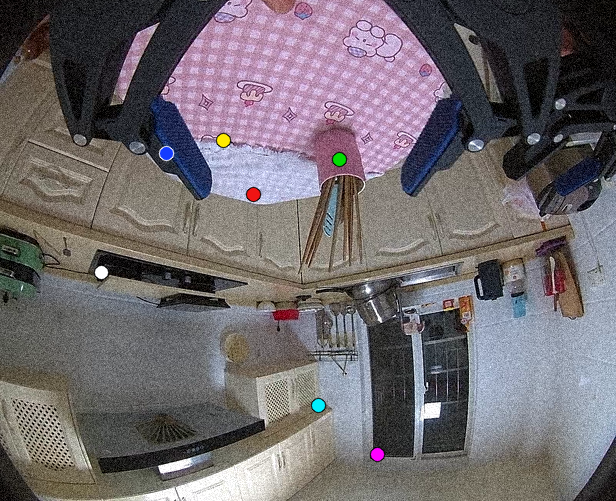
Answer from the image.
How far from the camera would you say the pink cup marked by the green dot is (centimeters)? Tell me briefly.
About 36.4 cm.
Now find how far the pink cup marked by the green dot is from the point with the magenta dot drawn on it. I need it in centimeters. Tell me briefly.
Close to 224.4 cm.
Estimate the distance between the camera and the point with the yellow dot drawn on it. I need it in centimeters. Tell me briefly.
I'd estimate 38.1 cm.
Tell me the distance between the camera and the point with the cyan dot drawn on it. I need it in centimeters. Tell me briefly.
Roughly 179.5 cm from the viewpoint.
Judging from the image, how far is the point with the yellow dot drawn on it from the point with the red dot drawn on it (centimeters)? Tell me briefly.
They're about 20.0 cm apart.
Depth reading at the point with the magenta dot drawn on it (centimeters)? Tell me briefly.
Somewhere near 150.8 cm.
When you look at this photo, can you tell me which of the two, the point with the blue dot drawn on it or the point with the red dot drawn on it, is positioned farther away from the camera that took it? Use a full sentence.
The point with the red dot drawn on it lies farther out.
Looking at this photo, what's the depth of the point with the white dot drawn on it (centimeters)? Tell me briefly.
Approximately 73.9 cm.
